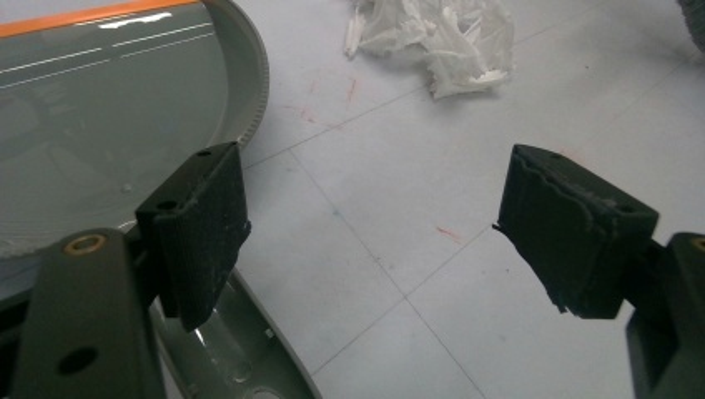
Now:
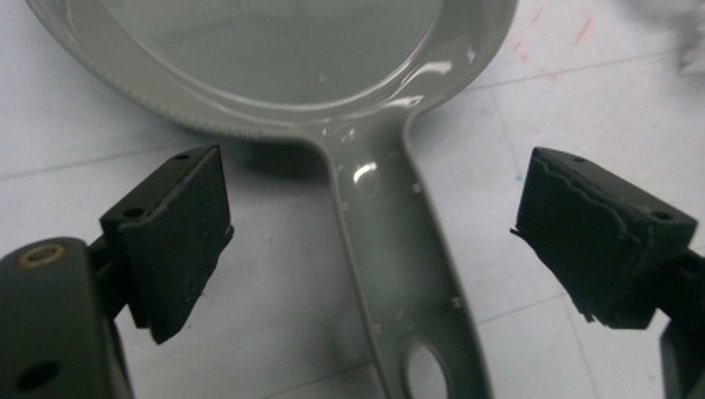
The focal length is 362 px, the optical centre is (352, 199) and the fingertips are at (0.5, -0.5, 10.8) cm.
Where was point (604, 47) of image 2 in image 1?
[372, 96]
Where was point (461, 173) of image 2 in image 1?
[282, 226]
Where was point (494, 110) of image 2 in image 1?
[298, 166]
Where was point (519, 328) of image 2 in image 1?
[377, 341]
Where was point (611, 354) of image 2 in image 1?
[464, 332]
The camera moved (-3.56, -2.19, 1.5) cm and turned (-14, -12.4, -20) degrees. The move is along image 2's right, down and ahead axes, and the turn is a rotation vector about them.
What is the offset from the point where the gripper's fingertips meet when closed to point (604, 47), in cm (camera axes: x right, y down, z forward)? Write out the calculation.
Same point in image 1: (372, 96)
Lens distortion: small
With the camera's turn undone = (372, 96) rotated by (14, 12.4, 20) degrees = (516, 15)
Shift in x = 516 - 604 = -88 px
Pixels from centre = 516 - 352 = 164 px
Depth = (focal length × move right - pixels from centre × move ahead) / shift = (362 × (-3.56) - 164 × 1.5) / (-88) = (-1288.72 - 246) / (-88) = -1534.72 / (-88) = 17.4 cm
Right of the camera ≈ 12.2 cm
Down from the camera ≈ -7.5 cm
Offset = (right, down, depth) - fingertips = (12.2, -7.5, 17.4) - (0.5, -0.5, 10.8) = (11.7, -7.0, 6.6) cm
Between the fingers? no
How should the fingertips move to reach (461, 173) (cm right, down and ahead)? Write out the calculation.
Same point in image 1: (282, 226)
Lens distortion: small
With the camera's turn undone = (282, 226) rotated by (14, 12.4, 20) degrees = (370, 127)
Shift in x = 370 - 461 = -91 px
Pixels from centre = 370 - 352 = 18 px
Depth = (focal length × move right - pixels from centre × move ahead) / shift = (362 × (-3.56) - 18 × 1.5) / (-91) = (-1288.72 - 27) / (-91) = -1315.72 / (-91) = 14.5 cm
Right of the camera = (x - centre x) × depth / focal length = (461 - 352) × 14.5 / 362 = 4.4 cm
Down from the camera = (y - centre y) × depth / focal length = (173 - 199) × 14.5 / 362 = -1.0 cm
Offset = (right, down, depth) - fingertips = (4.4, -1.0, 14.5) - (0.5, -0.5, 10.8) = (3.9, -0.5, 3.7) cm
Between the fingers? no
